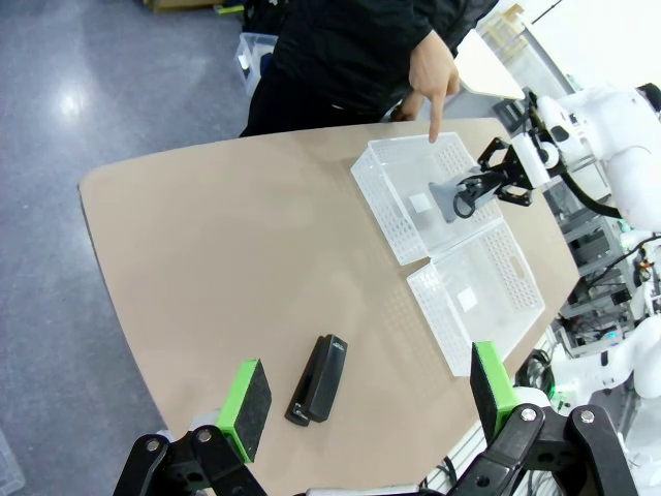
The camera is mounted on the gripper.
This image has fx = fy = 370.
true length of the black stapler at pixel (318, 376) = 120 mm.
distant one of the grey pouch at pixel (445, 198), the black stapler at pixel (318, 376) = The grey pouch.
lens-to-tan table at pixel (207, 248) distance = 463 mm.
